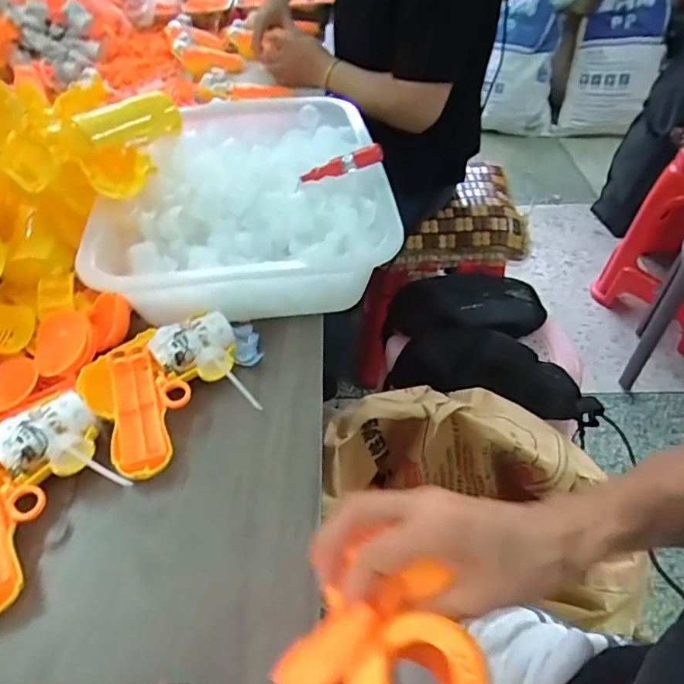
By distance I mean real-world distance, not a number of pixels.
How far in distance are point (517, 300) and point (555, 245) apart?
0.91 metres

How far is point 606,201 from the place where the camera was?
1.72m

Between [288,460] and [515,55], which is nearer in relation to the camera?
[288,460]

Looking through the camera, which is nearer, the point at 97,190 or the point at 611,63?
the point at 97,190

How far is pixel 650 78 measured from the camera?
6.867 feet

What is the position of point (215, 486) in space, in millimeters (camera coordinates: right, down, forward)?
(-95, 109, 404)

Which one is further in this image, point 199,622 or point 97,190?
point 97,190

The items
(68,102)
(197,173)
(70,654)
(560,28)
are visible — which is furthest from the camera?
(560,28)

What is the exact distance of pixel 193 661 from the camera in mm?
321

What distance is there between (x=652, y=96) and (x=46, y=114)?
1576mm

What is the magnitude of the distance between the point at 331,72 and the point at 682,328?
3.589 ft

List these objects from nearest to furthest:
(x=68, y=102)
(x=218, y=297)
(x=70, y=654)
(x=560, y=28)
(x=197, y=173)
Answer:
(x=70, y=654), (x=218, y=297), (x=197, y=173), (x=68, y=102), (x=560, y=28)

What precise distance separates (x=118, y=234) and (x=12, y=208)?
0.11 metres

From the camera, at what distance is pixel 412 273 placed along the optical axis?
1.11m

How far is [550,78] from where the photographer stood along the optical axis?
6.693ft

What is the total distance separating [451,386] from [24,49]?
0.95 meters

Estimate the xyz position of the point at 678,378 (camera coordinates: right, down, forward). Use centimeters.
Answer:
(84.8, 9.2, 135.5)

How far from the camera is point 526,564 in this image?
275 millimetres

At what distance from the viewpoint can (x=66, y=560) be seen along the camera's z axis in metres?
0.38

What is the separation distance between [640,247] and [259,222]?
124.4 cm

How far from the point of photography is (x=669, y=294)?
1219 millimetres

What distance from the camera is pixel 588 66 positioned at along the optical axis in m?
2.03

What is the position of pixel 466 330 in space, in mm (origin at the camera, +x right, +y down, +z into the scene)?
(209, -20, 898)
